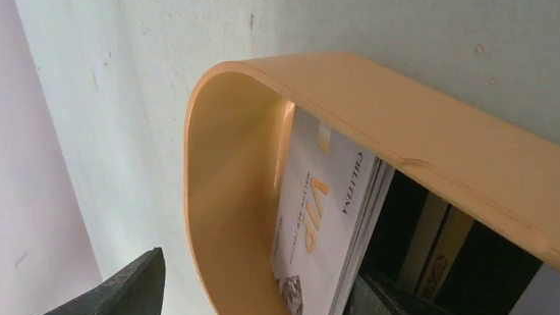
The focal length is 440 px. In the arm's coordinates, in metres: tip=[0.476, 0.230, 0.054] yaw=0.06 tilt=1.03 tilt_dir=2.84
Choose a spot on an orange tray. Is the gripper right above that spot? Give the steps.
Orange tray: at (428, 156)
Spot straight below the gripper: (285, 241)
Offset right in the picture: about 0.056 m
Offset up in the picture: about 0.062 m
Picture right, in the arm's axes = (cos(yaw), sin(yaw)) = (cos(0.06), sin(0.06)) = (0.998, 0.060)
Picture up, in the arm's axes = (-sin(yaw), cos(yaw)) = (-0.060, 0.998)
Move = offset right * picture right + offset up * picture up = 0.056 * (0.998, 0.060) + 0.062 * (-0.060, 0.998) = (0.052, 0.065) m
Goal = tip + move = (0.476, 0.230) + (0.052, 0.065) = (0.528, 0.295) m
Distance to move = sqrt(0.052^2 + 0.065^2) = 0.083 m
Lined up (within 0.02 m)? 0.083 >= 0.02, so no
